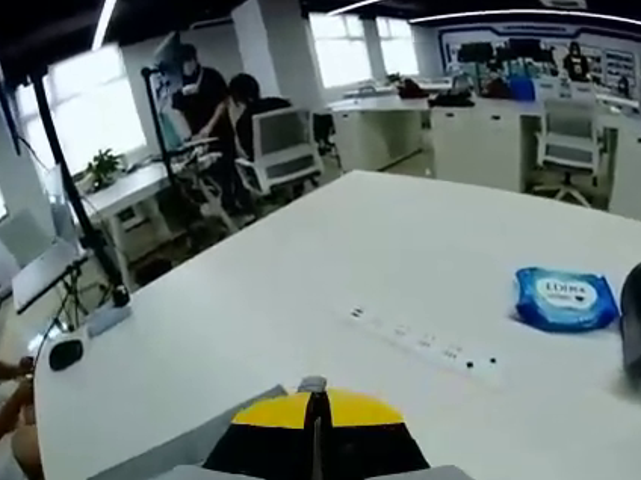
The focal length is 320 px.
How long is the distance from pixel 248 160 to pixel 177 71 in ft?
2.73

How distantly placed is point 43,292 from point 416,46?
6973mm

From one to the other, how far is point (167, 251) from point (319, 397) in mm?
2964

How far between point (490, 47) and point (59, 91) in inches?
269.29

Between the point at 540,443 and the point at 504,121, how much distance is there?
2466mm

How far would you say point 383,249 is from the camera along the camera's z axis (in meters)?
0.65

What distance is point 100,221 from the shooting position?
5.845 feet

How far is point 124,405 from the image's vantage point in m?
0.38

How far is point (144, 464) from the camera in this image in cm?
29.2

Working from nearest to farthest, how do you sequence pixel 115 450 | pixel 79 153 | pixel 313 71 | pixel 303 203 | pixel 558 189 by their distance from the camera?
1. pixel 115 450
2. pixel 303 203
3. pixel 558 189
4. pixel 79 153
5. pixel 313 71

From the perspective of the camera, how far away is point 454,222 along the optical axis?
0.69 meters

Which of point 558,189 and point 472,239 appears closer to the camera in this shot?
point 472,239

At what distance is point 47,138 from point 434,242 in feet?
3.51

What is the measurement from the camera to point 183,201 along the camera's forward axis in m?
2.12

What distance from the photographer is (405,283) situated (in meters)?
0.54

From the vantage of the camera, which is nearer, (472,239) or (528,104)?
(472,239)

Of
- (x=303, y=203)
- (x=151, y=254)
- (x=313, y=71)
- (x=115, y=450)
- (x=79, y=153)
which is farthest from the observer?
(x=313, y=71)

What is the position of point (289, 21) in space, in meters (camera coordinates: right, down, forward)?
(-0.414, -3.153, 3.819)

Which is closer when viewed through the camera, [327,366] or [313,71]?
[327,366]

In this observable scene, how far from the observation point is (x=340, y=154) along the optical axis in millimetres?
3560

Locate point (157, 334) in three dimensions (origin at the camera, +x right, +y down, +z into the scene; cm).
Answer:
(-30.9, 17.9, 53.5)

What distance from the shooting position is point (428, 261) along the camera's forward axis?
0.58 metres

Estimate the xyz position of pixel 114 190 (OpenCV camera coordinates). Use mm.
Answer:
(-1679, -416, 2205)
